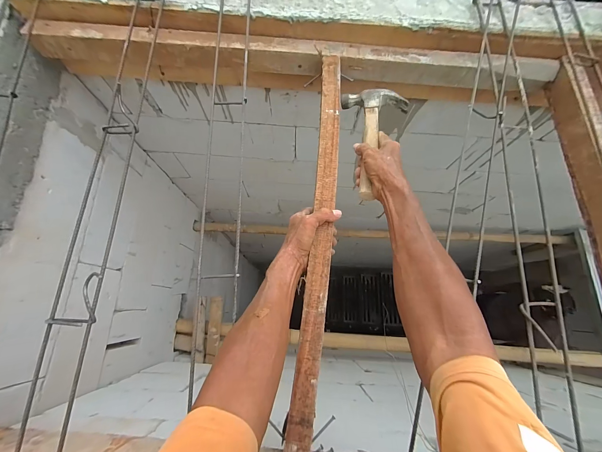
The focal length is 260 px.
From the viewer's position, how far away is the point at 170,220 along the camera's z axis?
126.1 cm

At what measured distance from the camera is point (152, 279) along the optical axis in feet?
3.698

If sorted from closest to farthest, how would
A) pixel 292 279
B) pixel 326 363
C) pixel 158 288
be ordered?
pixel 292 279 → pixel 158 288 → pixel 326 363

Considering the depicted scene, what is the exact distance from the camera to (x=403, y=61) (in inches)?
21.99

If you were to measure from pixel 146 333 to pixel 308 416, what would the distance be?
0.982 m

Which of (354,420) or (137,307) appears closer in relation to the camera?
(354,420)

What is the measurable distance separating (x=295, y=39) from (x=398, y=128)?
1.441 feet

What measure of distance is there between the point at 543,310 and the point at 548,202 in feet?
2.333

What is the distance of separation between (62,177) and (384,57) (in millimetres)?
828

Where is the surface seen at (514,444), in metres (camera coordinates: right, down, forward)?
(0.153, 0.157, 0.188)

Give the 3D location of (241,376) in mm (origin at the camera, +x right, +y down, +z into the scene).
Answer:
(-66, 167, 289)

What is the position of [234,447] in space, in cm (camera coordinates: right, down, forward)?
(-6.0, 19.7, 23.3)

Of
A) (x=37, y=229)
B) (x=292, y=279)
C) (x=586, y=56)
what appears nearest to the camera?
(x=292, y=279)

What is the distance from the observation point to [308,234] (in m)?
0.419

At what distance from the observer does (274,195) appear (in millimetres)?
1441

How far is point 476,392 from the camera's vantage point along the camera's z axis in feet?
0.728

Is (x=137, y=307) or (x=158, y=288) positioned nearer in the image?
(x=137, y=307)

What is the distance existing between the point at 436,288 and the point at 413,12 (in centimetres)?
56.7

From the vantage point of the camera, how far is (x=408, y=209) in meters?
0.366

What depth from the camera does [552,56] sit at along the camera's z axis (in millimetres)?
560

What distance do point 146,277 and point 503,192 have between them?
192.6cm

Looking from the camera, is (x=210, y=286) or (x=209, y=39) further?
(x=210, y=286)

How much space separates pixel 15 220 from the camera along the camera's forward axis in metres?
0.556
